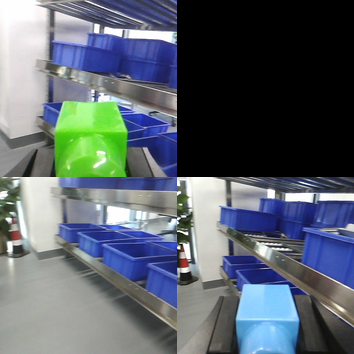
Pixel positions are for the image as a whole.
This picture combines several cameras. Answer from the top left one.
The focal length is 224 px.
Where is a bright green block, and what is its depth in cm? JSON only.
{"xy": [90, 132], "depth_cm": 9.0}
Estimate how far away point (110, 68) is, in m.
1.674
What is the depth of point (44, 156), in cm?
10.7
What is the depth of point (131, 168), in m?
0.097
